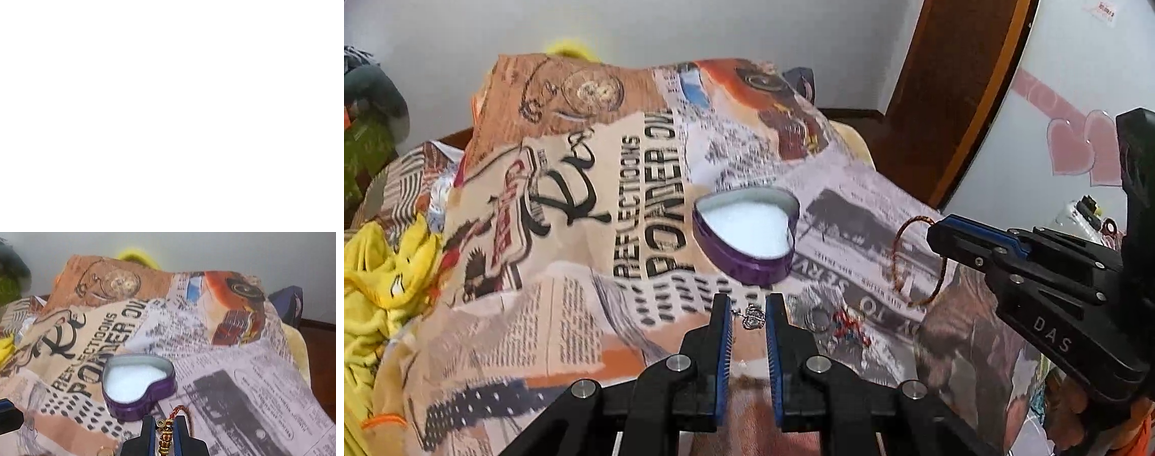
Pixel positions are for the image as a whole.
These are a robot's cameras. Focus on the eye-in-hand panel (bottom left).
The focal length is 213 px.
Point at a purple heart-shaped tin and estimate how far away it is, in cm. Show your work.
Location: (138, 389)
Endpoints: (102, 390), (177, 382)
Size in the image = sqrt((177 - 102)^2 + (390 - 382)^2) = 75 px
Real size: about 9.7 cm
Depth = focal length * real size / size in the image = 213 * 9.7 / 75 = 27.5 cm
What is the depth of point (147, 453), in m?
0.088
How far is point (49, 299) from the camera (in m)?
0.620
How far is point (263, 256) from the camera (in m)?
1.200
